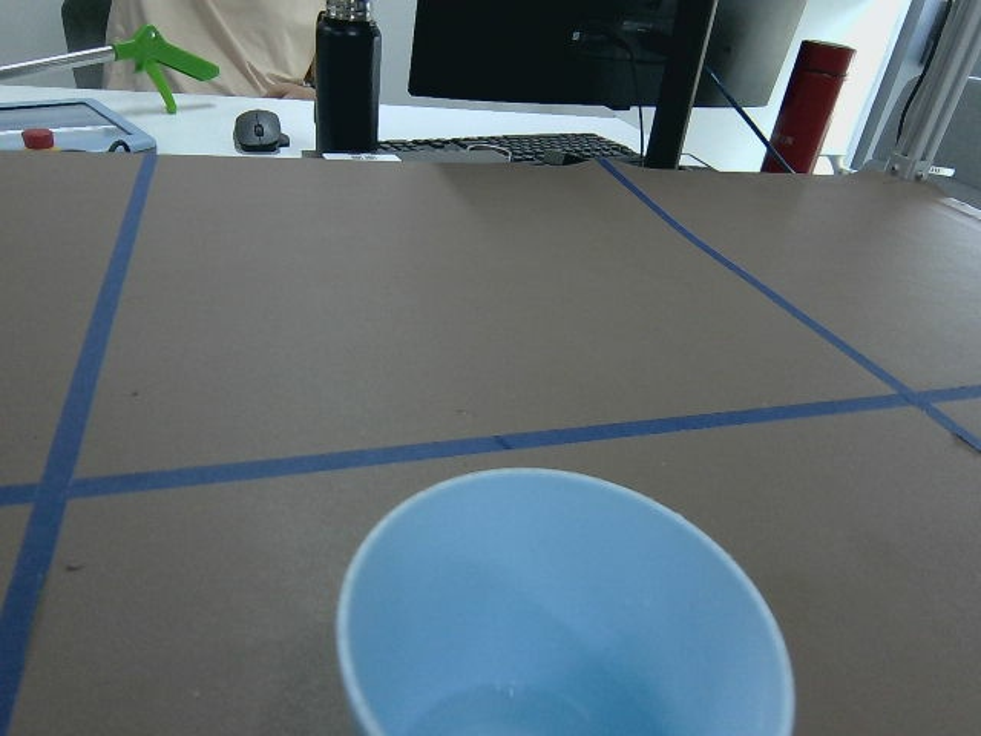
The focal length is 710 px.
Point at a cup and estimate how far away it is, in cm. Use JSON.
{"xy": [529, 601], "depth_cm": 16.7}
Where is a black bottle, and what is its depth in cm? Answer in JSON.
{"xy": [348, 37], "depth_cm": 73.9}
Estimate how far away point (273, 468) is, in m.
0.27
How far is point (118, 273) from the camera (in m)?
0.39
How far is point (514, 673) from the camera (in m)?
0.18
